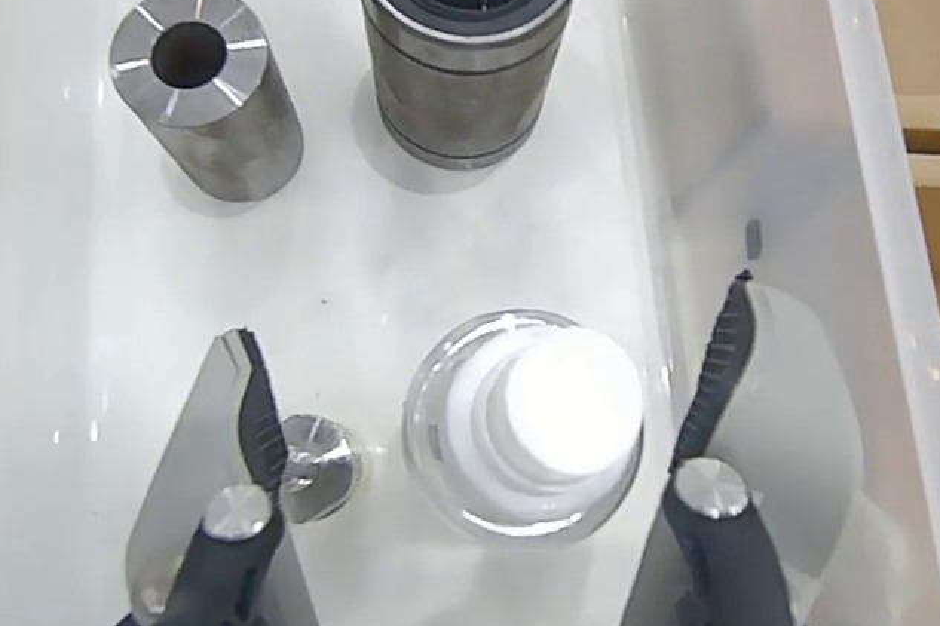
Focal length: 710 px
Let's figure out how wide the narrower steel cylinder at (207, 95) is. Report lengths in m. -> I'd estimate 0.036 m.
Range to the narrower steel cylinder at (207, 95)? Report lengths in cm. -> It's 16.8 cm away.
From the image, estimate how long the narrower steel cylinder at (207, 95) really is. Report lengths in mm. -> Estimated 58 mm.
